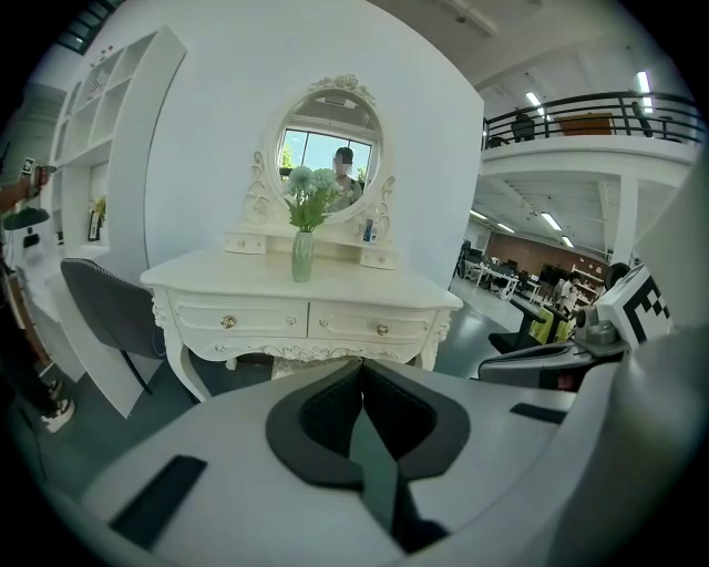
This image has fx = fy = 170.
Please compare point (319,189) and point (443,192) and say which is nearer to the camera.

point (319,189)

Please compare point (275,390) and point (316,356) and say which is nearer to the camera.

point (275,390)

Please compare point (247,247) and point (359,189) and say which is nearer to the camera.

point (247,247)

How far from the camera would you say point (431,291) is (centimeters)?

around 54.8 cm

